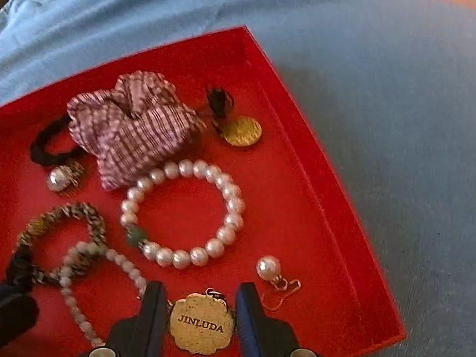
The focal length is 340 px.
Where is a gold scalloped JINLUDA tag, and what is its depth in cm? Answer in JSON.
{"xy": [203, 324], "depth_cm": 11.2}
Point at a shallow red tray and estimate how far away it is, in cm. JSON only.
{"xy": [343, 209], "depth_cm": 14.6}
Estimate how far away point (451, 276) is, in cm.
13.8
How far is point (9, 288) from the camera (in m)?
0.149
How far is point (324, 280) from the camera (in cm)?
15.6
